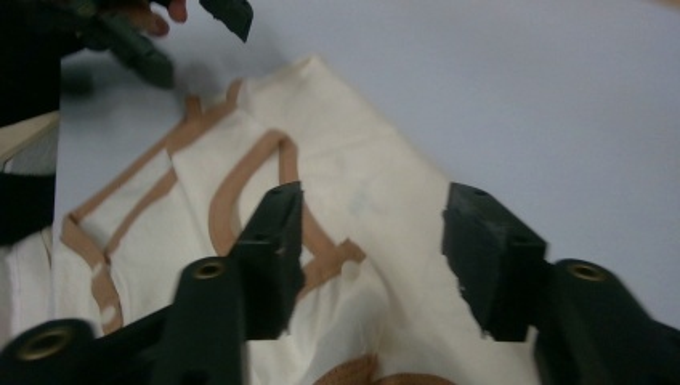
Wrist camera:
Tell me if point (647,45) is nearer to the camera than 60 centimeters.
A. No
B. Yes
B
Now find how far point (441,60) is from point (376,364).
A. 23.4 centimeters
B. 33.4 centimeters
A
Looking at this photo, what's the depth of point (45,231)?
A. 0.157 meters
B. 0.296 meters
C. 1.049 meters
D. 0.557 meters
B
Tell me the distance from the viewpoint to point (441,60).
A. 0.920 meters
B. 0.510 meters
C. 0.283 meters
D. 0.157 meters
C
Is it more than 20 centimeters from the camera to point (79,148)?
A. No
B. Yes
B
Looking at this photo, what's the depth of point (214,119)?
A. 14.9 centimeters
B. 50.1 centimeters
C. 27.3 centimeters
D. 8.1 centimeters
C
